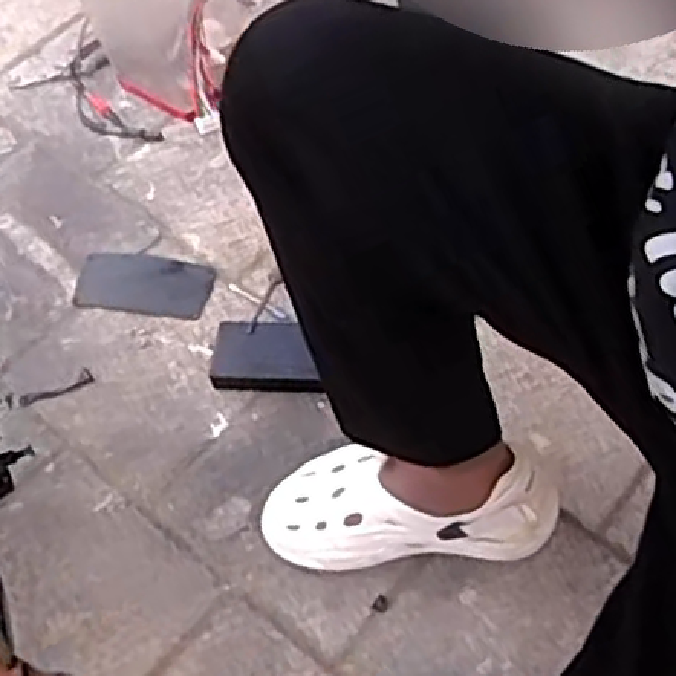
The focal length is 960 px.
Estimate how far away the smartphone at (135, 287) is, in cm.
112.7
